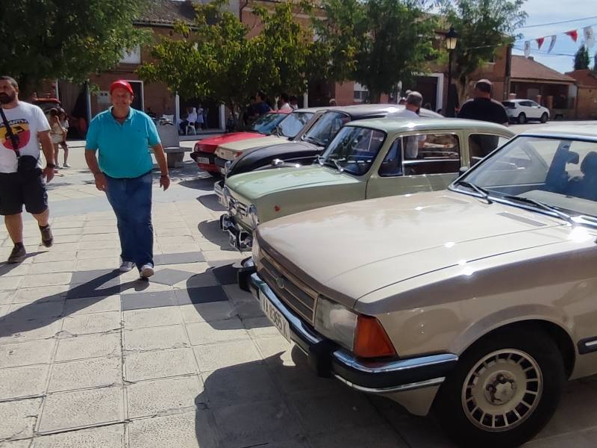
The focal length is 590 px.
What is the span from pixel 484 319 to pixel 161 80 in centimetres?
1401

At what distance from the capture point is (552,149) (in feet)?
13.0

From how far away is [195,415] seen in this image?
3.35 m

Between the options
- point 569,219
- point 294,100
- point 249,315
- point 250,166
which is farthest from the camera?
point 294,100

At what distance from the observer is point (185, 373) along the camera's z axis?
3.86 meters

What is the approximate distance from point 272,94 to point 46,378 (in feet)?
40.7

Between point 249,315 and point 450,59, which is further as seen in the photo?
point 450,59

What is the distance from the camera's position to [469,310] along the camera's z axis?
2.67 metres

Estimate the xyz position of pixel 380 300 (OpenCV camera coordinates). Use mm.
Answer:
(361, 337, 2586)

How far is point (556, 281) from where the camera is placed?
282cm

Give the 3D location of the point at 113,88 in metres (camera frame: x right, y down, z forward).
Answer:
(-1.61, -1.19, 5.24)

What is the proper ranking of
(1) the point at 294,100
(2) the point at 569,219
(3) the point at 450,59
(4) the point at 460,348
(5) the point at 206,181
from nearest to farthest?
(4) the point at 460,348
(2) the point at 569,219
(5) the point at 206,181
(1) the point at 294,100
(3) the point at 450,59

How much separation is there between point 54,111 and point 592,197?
1294 centimetres

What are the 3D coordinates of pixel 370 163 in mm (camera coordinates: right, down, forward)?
(712, -601, 5789)

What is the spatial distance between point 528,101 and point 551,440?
3658 cm

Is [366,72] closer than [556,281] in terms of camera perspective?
No

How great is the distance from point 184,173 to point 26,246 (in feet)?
23.1

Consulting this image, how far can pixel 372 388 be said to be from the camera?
260cm

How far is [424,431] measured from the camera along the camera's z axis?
3.13 metres

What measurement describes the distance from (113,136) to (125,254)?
1.17m

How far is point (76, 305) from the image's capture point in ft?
16.8

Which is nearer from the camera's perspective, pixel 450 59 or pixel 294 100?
pixel 294 100

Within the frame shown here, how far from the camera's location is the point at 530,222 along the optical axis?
3.30m
